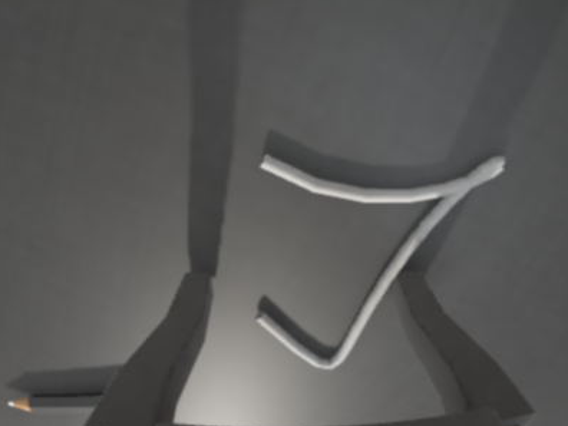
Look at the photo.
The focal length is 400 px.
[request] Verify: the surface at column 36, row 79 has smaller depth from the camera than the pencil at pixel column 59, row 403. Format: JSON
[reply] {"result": true}
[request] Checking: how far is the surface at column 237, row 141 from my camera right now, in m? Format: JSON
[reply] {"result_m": 0.113}
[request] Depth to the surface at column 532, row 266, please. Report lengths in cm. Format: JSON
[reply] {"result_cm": 13.2}
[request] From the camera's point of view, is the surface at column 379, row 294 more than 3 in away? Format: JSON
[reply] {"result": true}
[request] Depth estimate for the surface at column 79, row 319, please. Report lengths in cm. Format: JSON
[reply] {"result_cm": 14.8}
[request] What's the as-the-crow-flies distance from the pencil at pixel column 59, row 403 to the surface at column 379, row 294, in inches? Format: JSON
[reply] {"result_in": 6.5}
